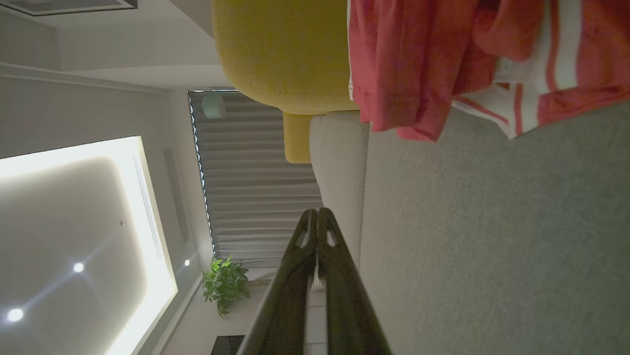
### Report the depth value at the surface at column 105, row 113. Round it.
2.4 meters.

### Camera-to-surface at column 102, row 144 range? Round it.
2.3 meters.

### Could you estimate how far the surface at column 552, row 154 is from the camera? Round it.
0.1 meters.

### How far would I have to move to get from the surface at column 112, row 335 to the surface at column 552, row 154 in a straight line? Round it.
3.3 meters.

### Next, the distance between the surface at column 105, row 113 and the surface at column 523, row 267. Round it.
3.3 meters.

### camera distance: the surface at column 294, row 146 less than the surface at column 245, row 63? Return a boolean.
False

